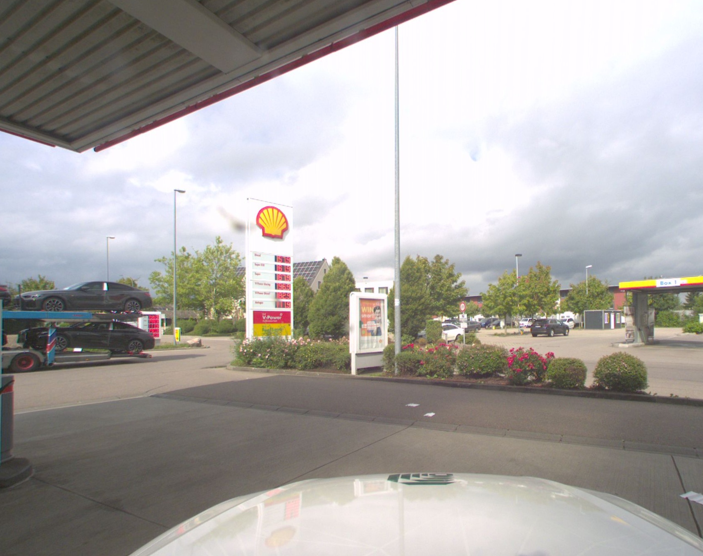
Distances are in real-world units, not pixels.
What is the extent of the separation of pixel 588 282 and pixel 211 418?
55.9 metres

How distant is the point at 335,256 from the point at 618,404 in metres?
29.8

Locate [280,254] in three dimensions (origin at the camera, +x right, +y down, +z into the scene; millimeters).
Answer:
(-3035, -979, 18934)

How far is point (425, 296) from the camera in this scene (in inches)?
1052

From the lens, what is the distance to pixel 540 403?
22.8 ft

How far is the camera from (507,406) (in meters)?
6.88

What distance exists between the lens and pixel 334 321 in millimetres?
32627

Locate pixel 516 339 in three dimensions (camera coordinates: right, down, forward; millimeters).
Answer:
(13218, 4790, 30144)

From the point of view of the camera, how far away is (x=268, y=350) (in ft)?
49.7

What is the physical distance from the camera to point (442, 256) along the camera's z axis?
32979 millimetres

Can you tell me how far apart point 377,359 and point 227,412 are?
667 cm

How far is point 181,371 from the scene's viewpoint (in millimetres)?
16783

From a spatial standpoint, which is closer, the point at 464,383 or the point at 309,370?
the point at 464,383

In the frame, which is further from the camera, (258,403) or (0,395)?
(258,403)

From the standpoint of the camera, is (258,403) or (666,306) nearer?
(258,403)

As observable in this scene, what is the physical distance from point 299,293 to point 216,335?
72.5 feet

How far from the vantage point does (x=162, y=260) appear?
7498 cm

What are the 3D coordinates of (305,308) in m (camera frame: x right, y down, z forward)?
(-4.20, 3.01, 39.93)

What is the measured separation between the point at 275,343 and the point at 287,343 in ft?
2.14

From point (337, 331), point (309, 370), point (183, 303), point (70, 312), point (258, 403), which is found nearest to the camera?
point (258, 403)

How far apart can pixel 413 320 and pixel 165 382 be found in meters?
16.4

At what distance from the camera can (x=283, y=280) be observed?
61.8ft

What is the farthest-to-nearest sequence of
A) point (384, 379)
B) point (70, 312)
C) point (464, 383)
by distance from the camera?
point (70, 312) → point (384, 379) → point (464, 383)
